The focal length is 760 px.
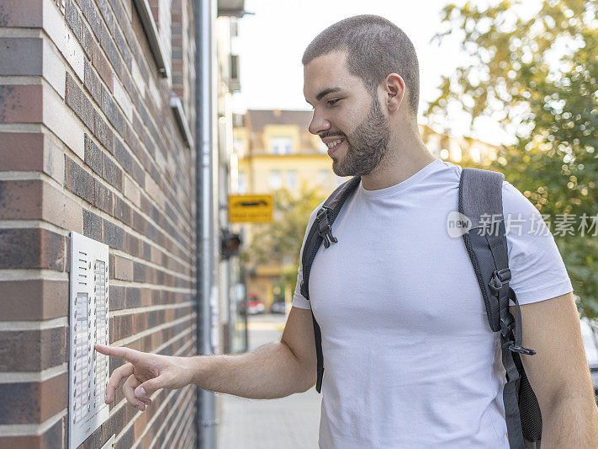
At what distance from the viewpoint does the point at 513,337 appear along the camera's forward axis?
1973mm

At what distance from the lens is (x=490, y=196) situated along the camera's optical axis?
6.62 feet

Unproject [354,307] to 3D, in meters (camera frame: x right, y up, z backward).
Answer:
(0.15, -0.22, -2.05)

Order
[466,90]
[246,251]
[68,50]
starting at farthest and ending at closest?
[246,251] → [466,90] → [68,50]

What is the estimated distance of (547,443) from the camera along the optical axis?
194 centimetres

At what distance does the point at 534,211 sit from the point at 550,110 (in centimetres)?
390

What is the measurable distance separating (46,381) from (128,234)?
109cm

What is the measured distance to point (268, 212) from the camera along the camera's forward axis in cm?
1100

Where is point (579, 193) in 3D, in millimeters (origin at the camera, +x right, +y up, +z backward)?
(1979, 220, -5381)

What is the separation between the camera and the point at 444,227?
205cm

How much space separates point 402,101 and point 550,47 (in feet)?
17.0

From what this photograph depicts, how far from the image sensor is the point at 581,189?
5.37 meters

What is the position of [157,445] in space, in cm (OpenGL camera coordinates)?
(-55, -86, -297)

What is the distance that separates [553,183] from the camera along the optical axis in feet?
17.7

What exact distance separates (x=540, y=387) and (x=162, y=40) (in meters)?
2.40

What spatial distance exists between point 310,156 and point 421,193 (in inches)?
2216

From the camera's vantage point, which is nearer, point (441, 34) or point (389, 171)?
point (389, 171)

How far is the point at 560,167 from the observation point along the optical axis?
5427 mm

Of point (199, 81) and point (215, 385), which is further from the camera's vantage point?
point (199, 81)

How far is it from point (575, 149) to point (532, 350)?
396 centimetres

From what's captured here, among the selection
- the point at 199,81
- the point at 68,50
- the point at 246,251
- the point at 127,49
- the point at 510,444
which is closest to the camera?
the point at 68,50

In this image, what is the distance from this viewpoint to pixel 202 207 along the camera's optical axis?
5615 mm

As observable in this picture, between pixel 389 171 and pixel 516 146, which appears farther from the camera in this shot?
pixel 516 146
